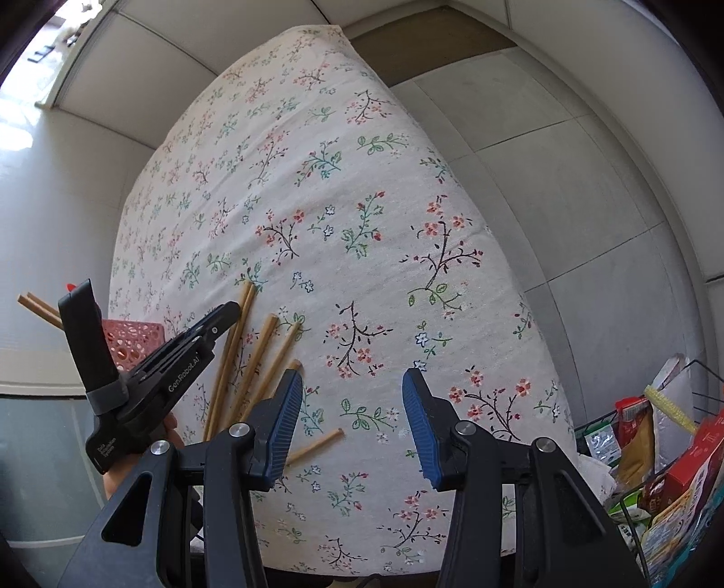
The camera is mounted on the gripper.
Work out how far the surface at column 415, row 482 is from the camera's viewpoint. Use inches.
6.8
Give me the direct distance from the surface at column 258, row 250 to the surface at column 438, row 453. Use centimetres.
23.5
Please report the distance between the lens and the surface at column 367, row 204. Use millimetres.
205
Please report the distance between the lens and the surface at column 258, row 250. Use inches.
9.8
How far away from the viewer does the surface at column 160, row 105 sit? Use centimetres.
60.7
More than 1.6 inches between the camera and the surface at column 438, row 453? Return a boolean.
True
